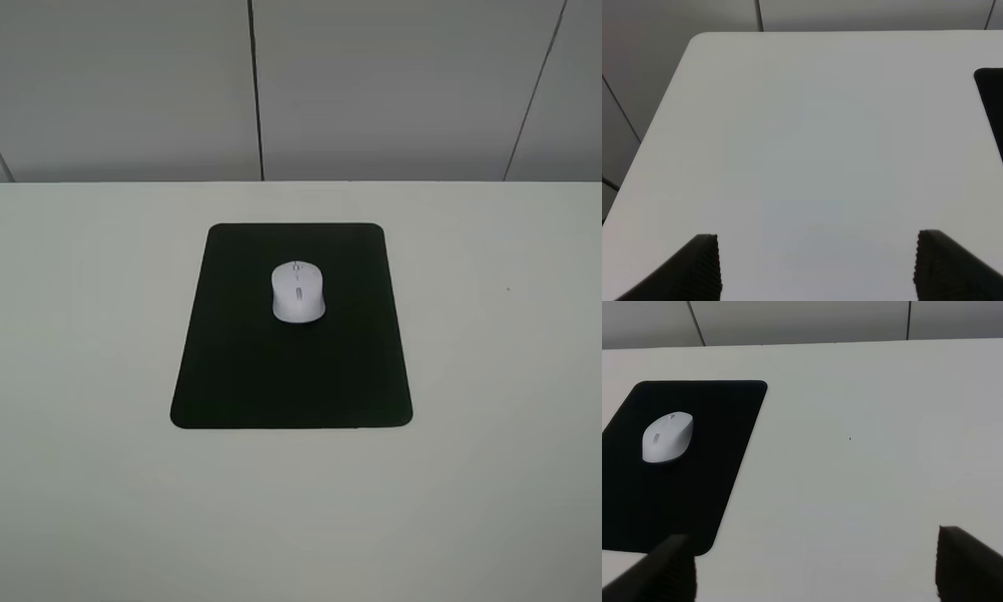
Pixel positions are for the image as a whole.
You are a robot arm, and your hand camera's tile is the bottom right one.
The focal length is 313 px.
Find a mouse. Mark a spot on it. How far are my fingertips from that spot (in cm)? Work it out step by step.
Where the fingertips would meet: at (815, 546), depth ≈ 11.6 cm
Mouse: at (668, 436), depth ≈ 45.8 cm
Forward = object depth − fingertip depth = 45.8 − 11.6 = 34.2 cm
Right of the fingertips ≈ -20.0 cm
Down from the fingertips ≈ -4.5 cm
Distance = √(forward² + right² + down²) = √(34.2² + (-20.0)² + (-4.5)²) = 39.9 cm
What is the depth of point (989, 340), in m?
0.566
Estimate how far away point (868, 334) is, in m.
0.673
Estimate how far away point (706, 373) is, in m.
0.616
